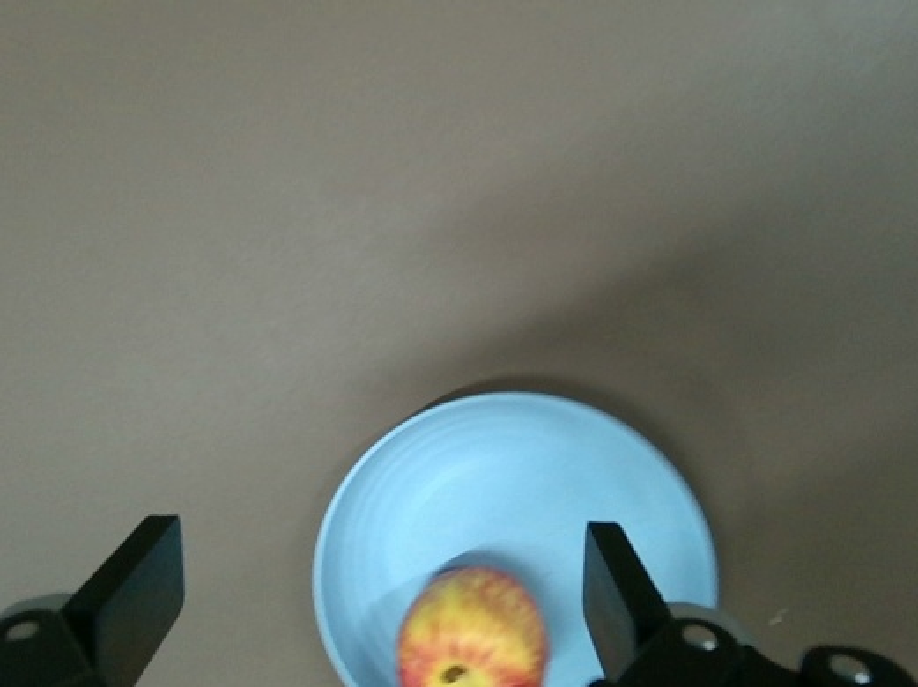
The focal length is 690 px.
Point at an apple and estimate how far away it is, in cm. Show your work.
Pixel: (471, 652)
Opposite edges: (399, 642), (547, 642)
Apparent size = 547 - 399 = 148 px
Real size ≈ 6.9 cm
Distance = focal length * real size / apparent size = 690 * 6.9 / 148 = 32.2 cm
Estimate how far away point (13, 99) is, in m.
0.372
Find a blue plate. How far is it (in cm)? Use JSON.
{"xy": [490, 480], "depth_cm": 35.9}
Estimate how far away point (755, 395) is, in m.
0.349
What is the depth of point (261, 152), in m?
0.362
